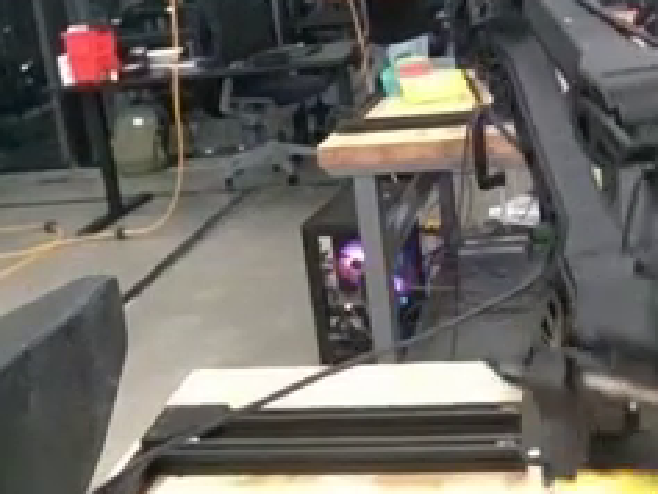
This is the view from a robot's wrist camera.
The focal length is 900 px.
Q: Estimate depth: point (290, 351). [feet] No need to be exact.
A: 10 ft.
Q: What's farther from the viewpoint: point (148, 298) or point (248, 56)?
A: Point (248, 56).
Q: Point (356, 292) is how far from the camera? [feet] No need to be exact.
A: 8 ft.
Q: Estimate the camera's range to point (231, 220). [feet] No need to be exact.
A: 15 ft.
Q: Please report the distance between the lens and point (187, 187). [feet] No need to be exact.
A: 17 ft.
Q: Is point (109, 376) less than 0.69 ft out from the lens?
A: Yes.
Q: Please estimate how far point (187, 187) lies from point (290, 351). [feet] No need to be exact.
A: 8 ft.
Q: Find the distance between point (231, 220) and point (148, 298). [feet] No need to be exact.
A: 3 ft.
